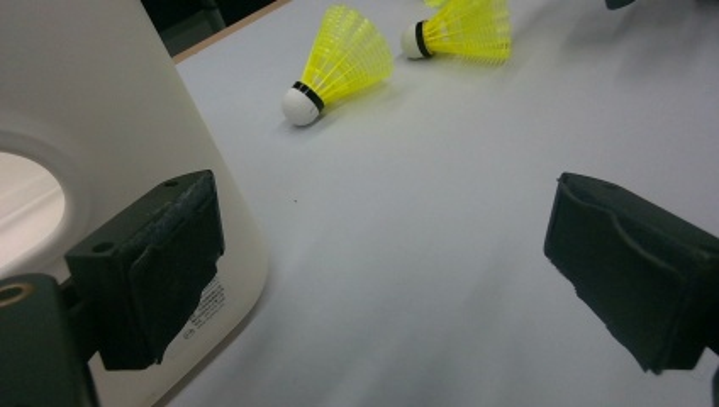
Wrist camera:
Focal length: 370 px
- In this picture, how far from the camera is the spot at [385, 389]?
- 13 centimeters
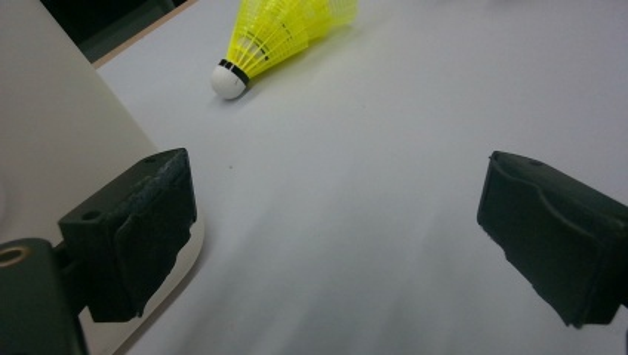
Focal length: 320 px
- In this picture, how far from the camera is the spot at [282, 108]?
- 23 centimeters
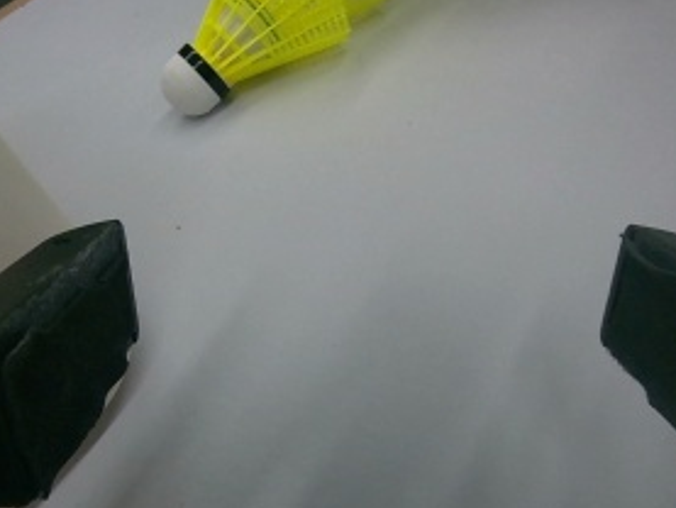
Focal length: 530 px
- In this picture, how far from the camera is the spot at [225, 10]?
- 23 centimeters
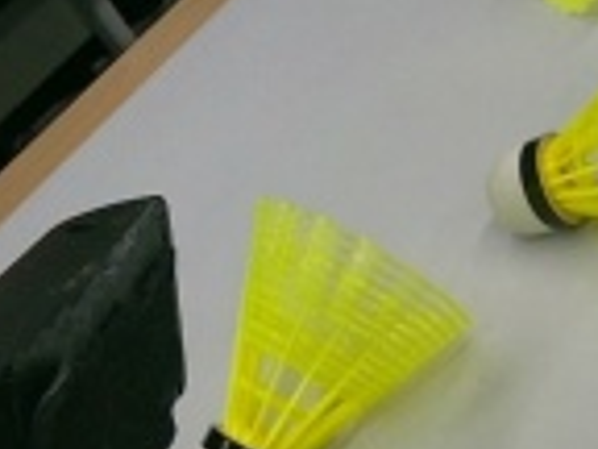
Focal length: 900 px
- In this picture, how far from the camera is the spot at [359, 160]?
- 34 centimeters
